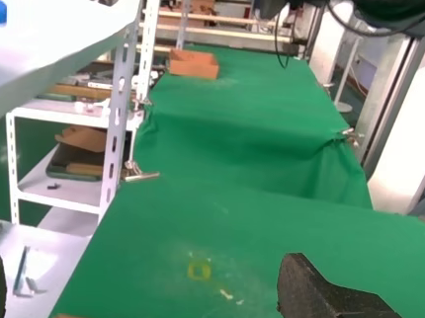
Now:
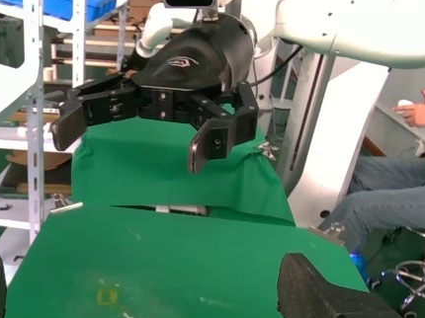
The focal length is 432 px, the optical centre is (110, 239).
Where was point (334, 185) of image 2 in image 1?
[406, 188]
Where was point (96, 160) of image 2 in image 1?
[160, 137]
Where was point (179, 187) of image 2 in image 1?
[249, 171]
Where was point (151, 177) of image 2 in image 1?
[219, 159]
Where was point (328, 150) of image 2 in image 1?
[406, 148]
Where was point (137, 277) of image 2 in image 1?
[231, 252]
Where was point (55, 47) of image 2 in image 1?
hidden
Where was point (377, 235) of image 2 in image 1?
out of view
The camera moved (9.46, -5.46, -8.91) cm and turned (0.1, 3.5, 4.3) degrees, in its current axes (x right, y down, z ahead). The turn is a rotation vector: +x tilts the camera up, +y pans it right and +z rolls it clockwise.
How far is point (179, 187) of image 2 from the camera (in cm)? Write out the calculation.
Match in image 1: (249, 171)
Lens distortion: small
Corrected for the turn = (249, 171) rotated by (-0.1, -3.5, -4.3) degrees = (215, 164)
Shift in x = 215 - 179 = 36 px
Pixels from centre = 215 - 110 = 105 px
Depth = (focal length · move right - pixels from centre · move ahead) / shift = (432 · 9.46 - 105 · (-8.91)) / 36 = (4086.72 - (-935.55)) / 36 = 5022.27 / 36 = 139.5 cm
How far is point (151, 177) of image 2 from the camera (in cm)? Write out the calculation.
Match in image 1: (219, 159)
Lens distortion: small
Corrected for the turn = (219, 159) rotated by (-0.1, -3.5, -4.3) degrees = (185, 154)
Shift in x = 185 - 151 = 34 px
Pixels from centre = 185 - 110 = 75 px
Depth = (focal length · move right - pixels from centre · move ahead) / shift = (432 · 9.46 - 75 · (-8.91)) / 34 = (4086.72 - (-668.25)) / 34 = 4754.97 / 34 = 139.9 cm
